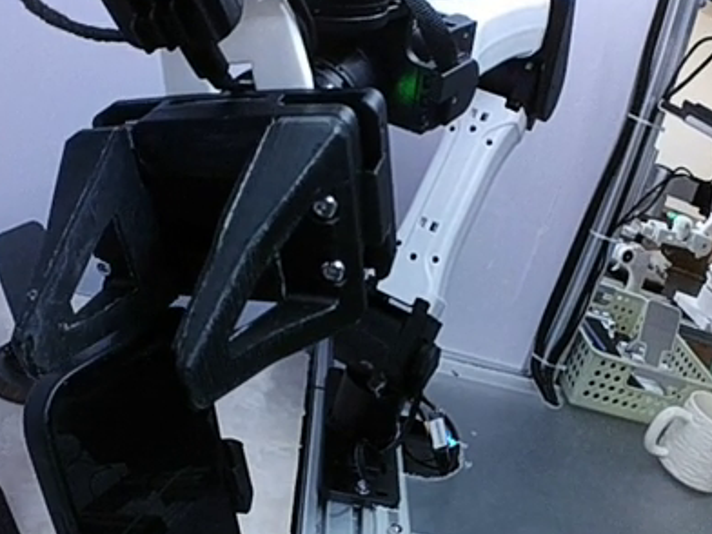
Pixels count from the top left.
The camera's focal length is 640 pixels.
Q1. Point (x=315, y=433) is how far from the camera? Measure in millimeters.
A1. 580 mm.

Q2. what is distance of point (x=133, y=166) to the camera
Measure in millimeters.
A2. 183 mm.

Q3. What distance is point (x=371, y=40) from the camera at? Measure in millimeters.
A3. 264 mm.

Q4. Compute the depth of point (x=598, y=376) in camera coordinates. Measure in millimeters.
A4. 744 mm.

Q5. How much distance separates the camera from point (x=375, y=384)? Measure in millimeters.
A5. 542 mm.

